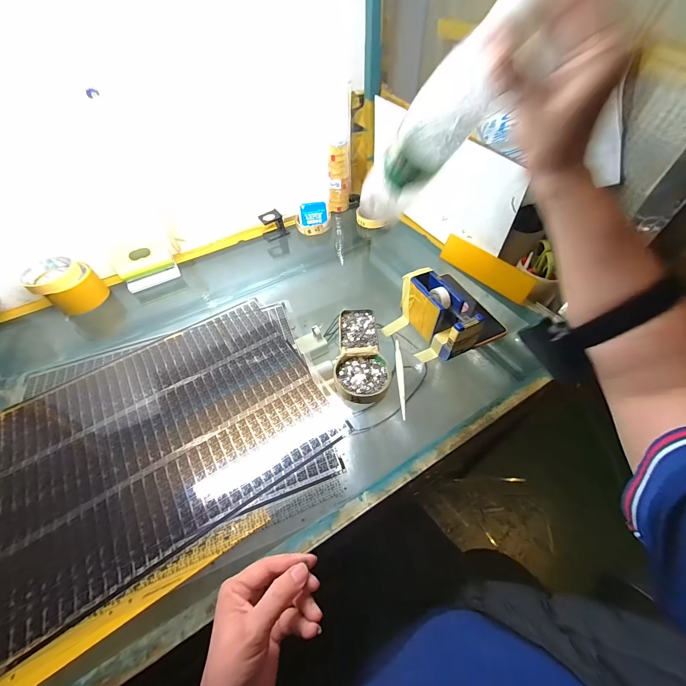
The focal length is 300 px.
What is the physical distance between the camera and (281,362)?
1.567 ft

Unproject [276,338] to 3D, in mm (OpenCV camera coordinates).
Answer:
(-112, -8, 509)

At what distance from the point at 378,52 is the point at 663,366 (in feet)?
2.42

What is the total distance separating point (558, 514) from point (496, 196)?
42.57 inches

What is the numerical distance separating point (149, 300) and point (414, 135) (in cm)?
63.0

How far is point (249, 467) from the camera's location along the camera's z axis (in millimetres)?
378

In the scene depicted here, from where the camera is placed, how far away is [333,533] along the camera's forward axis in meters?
0.34

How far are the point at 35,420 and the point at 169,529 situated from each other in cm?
28.5

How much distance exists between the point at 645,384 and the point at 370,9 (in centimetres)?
76.8

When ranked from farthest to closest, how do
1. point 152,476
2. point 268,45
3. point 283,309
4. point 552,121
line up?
point 268,45 > point 283,309 > point 152,476 > point 552,121

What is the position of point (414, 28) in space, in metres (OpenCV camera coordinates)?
(0.166, -0.730, 0.693)

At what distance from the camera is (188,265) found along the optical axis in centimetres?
70.9

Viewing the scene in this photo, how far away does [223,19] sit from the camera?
573mm

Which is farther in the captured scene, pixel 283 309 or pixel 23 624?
pixel 283 309

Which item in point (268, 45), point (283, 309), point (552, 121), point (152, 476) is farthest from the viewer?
point (268, 45)

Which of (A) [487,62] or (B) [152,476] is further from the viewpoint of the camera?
(B) [152,476]

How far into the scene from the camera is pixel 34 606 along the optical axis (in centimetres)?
30.6

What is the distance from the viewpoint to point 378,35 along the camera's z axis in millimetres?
591

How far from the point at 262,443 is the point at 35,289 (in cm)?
50.7

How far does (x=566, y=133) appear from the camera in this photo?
0.21 meters

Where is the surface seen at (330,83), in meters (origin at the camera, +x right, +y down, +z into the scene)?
(-0.026, -0.563, 0.649)

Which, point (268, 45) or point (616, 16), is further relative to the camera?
point (268, 45)

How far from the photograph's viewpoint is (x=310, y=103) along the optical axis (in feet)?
2.20
